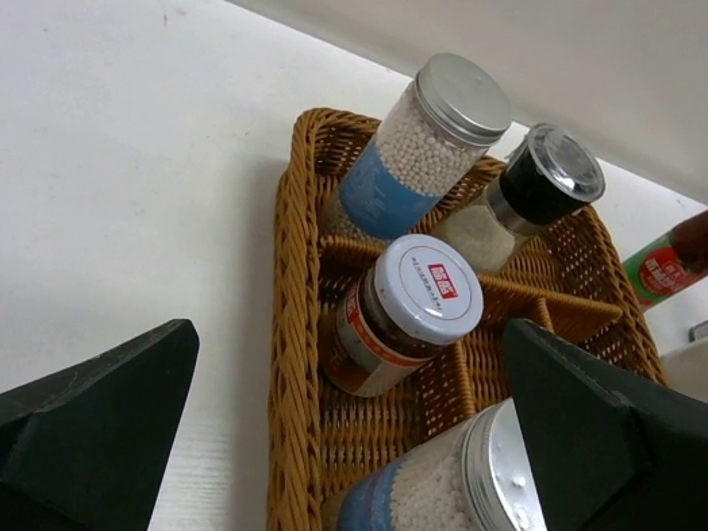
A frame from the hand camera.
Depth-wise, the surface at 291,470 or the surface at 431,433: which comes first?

surface at 291,470

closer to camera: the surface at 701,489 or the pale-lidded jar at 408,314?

surface at 701,489

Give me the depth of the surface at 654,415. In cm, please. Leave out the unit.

7.6

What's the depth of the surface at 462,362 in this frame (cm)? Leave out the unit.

31.1

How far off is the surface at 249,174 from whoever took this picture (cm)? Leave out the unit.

39.8

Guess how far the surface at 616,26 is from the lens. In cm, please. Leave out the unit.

56.7

